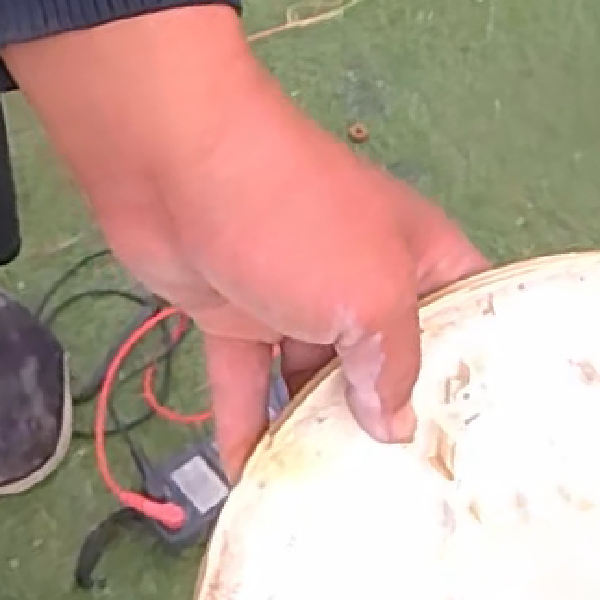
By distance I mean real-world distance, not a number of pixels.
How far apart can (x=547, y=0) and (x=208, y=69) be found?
2.383 ft

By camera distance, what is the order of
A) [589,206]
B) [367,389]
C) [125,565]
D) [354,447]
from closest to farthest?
[367,389]
[354,447]
[125,565]
[589,206]

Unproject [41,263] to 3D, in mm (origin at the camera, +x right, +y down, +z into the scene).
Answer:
(-190, -26, 786)

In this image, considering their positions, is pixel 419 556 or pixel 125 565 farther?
pixel 125 565

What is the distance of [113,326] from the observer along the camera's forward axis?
0.76 metres

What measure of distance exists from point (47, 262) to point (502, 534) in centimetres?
51.2

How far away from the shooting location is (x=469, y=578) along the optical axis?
1.196 feet

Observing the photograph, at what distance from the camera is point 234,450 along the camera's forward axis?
1.117ft

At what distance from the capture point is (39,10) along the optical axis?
0.27 meters

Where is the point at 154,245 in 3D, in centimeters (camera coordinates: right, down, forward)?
(-4.0, -1.5, 29.7)

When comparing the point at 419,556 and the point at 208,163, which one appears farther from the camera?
the point at 419,556

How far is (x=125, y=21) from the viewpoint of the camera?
267mm

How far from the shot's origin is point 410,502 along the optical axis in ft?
1.16

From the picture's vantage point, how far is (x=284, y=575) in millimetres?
350

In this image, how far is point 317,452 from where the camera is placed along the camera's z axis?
1.119 ft

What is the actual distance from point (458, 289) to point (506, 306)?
0.074ft

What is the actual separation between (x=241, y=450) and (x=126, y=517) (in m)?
0.36

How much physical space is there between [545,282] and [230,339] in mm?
105

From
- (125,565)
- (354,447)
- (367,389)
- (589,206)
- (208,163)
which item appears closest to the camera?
(208,163)

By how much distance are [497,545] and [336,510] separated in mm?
61

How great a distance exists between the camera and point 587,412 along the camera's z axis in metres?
0.35

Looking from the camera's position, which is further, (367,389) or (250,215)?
(367,389)

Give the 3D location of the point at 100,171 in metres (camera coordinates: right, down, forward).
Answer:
(-0.054, -0.035, 0.292)
